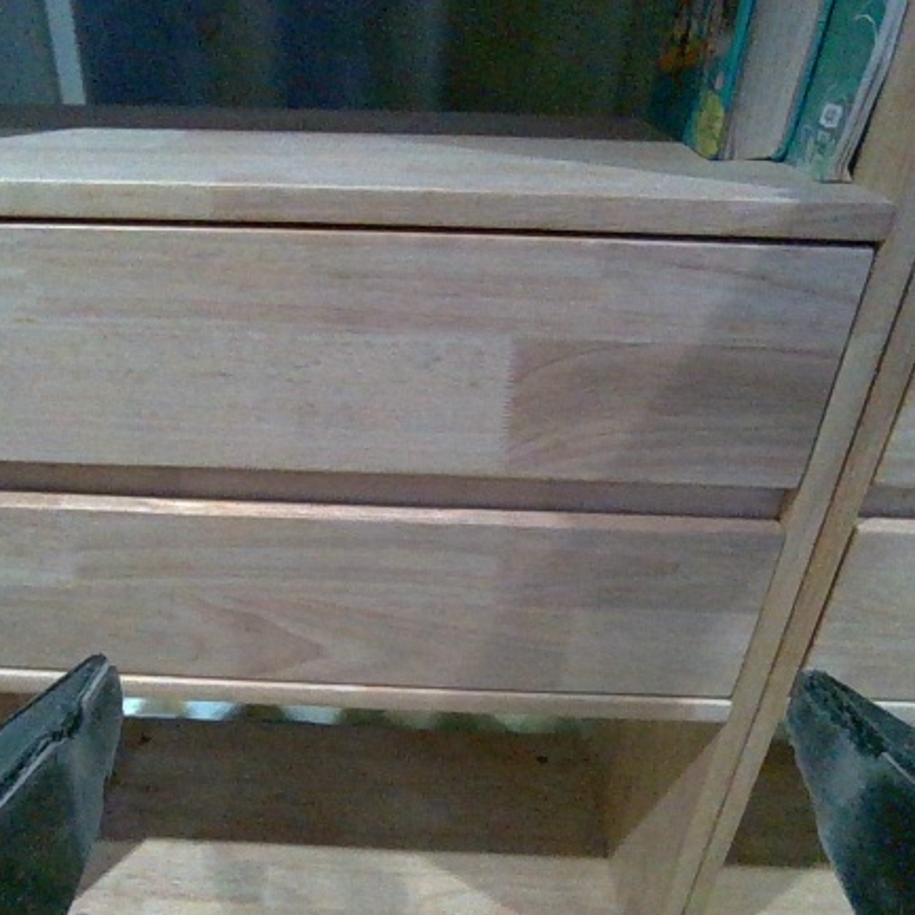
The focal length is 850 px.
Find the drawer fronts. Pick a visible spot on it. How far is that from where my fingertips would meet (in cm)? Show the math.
Where the fingertips would meet: at (451, 696), depth ≈ 10.2 cm
Drawer fronts: at (305, 349), depth ≈ 42.4 cm
Forward = object depth - fingertip depth = 42.4 - 10.2 = 32.2 cm
Right of the fingertips ≈ -4.5 cm
Down from the fingertips ≈ -10.6 cm
Straight-line distance = √(forward² + right² + down²) = √(32.2² + (-4.5)² + (-10.6)²) = 34.2 cm
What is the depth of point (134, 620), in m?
0.527
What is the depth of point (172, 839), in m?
0.832
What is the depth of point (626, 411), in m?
0.435
